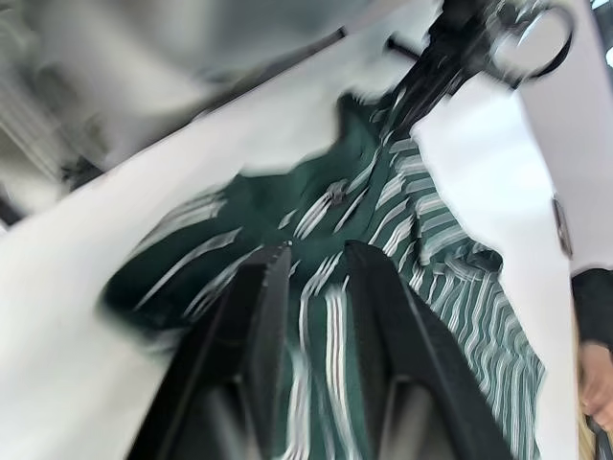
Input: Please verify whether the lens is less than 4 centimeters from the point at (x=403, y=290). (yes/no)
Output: no
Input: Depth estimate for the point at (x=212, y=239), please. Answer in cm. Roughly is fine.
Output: approximately 15 centimeters
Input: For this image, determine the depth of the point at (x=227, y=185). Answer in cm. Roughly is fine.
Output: approximately 17 centimeters
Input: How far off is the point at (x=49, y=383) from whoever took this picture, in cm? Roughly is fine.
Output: approximately 11 centimeters
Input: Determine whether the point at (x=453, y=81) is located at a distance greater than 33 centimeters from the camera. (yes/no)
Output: no
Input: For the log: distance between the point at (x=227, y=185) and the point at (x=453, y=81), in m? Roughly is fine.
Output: approximately 0.21 meters
